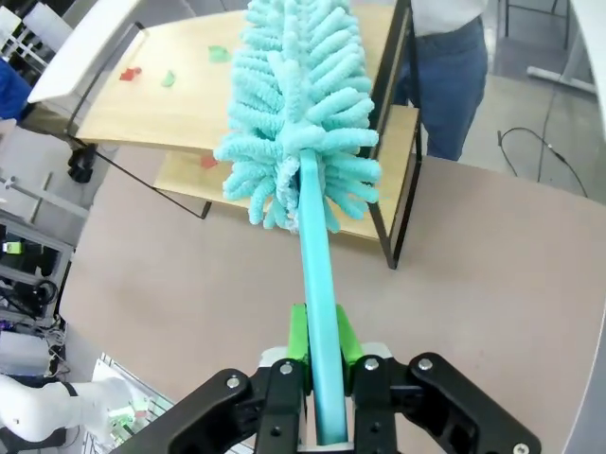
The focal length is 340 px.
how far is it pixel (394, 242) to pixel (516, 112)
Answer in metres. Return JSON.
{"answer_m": 1.452}
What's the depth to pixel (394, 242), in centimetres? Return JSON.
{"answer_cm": 55.6}
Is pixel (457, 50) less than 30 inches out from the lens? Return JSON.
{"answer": true}
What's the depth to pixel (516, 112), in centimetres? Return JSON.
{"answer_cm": 144.5}
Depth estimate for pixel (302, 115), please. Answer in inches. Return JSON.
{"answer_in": 5.9}
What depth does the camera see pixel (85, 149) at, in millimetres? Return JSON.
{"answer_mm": 2237}
